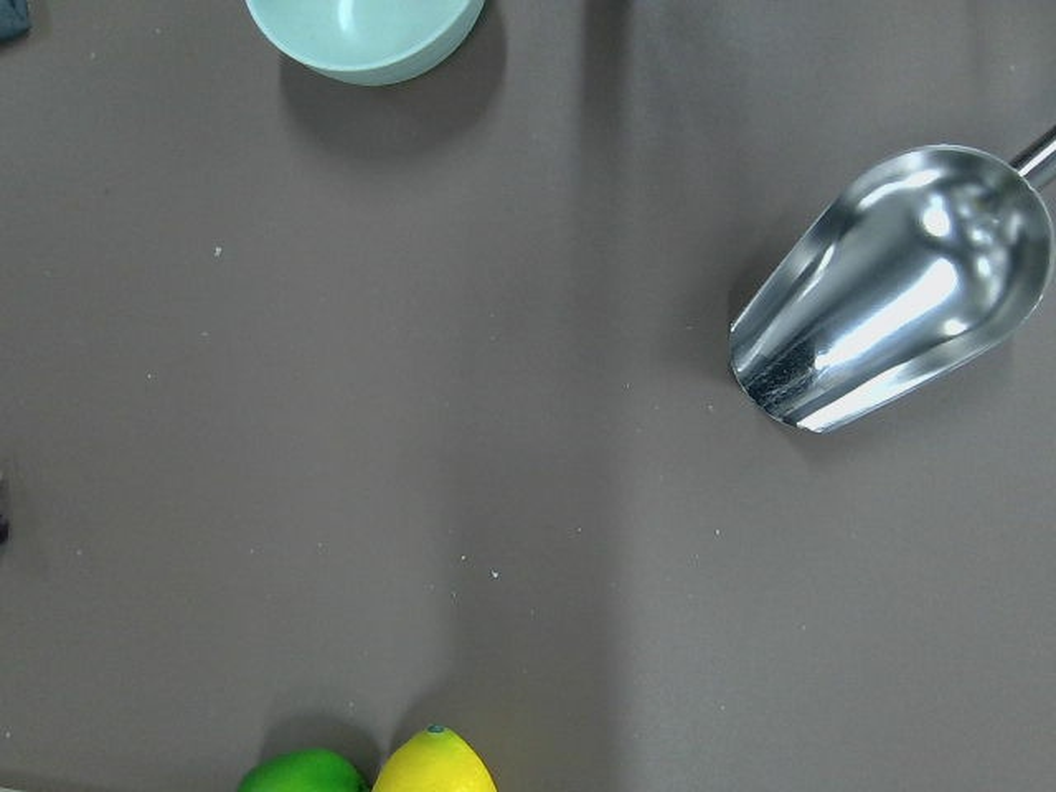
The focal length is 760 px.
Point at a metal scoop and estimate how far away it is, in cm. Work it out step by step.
Pixel: (926, 263)
Edges: (858, 180), (954, 366)
Size in the image = √((954 − 858)² + (366 − 180)²) = 209 px
True size ≈ 9.6 cm
Distance = focal length × true size / size in the image = 760 × 9.6 / 209 = 34.9 cm
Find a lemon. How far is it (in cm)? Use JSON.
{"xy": [434, 759], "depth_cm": 36.5}
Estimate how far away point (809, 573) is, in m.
0.38
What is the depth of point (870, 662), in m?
0.37
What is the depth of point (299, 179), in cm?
44.2
